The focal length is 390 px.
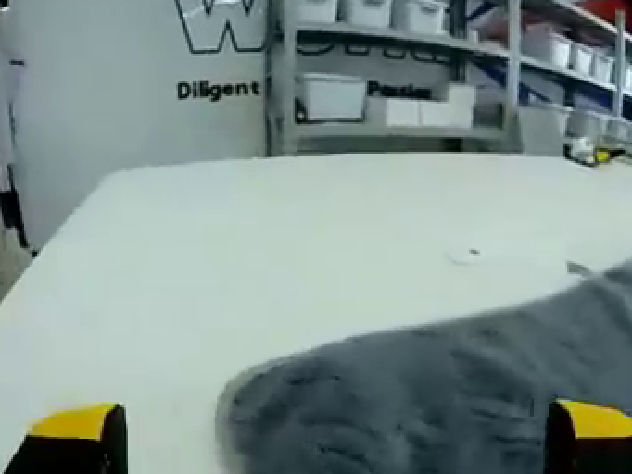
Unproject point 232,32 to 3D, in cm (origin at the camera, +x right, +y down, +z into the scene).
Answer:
(-54.6, -130.6, 223.8)

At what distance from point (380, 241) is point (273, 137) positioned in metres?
2.188

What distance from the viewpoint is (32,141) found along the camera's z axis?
1.893 m

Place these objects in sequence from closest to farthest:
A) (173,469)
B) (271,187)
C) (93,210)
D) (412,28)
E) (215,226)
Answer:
1. (173,469)
2. (215,226)
3. (93,210)
4. (271,187)
5. (412,28)

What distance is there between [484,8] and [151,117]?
2735 mm

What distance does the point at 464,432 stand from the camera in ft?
0.565

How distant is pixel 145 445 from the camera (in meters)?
0.170

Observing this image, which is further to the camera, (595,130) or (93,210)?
(595,130)

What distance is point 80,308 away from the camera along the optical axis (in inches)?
11.37

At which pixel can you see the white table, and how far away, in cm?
(215, 258), 38.7 cm

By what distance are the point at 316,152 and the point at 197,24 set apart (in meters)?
1.173

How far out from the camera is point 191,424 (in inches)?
7.40

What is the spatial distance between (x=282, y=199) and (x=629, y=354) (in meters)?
0.487

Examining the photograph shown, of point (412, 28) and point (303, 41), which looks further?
point (303, 41)

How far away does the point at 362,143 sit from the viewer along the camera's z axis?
268.6cm

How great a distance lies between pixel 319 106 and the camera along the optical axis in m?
2.200

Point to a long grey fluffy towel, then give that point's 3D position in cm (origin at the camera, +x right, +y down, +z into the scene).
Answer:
(475, 424), at (8.2, 9.9, 17.7)

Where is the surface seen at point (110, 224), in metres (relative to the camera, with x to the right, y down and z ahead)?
(-0.278, -0.016, 0.481)

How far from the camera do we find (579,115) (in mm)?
2691
